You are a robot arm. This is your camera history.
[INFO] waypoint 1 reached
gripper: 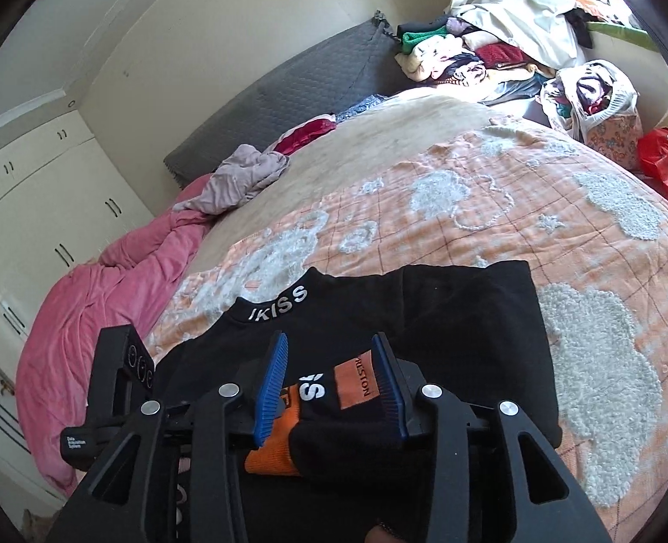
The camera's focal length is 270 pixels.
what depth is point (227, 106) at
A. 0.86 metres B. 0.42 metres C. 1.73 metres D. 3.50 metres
C

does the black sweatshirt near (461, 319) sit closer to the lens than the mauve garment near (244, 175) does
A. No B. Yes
B

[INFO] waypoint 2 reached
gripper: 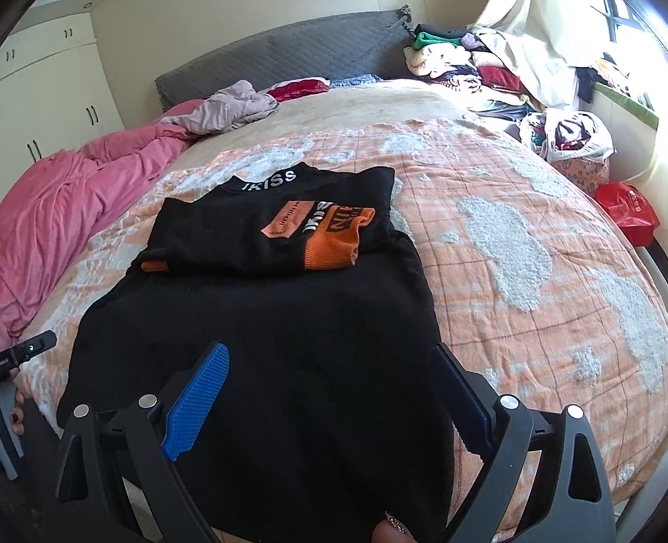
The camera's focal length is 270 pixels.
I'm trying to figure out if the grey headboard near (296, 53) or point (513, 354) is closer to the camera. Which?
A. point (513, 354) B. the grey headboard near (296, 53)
A

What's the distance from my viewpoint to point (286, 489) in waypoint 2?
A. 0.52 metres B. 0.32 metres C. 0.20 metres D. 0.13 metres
D

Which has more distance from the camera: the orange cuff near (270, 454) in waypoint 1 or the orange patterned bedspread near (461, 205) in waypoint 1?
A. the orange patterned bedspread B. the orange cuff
A

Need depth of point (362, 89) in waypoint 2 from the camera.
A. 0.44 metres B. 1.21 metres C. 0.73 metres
B

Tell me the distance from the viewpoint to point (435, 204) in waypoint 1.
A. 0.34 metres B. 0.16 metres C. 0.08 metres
A

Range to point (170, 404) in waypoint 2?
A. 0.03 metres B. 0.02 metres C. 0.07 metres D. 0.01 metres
C

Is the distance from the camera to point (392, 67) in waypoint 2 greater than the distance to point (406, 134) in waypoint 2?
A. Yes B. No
A

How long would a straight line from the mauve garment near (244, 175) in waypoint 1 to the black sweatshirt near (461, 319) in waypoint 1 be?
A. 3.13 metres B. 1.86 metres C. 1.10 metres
C

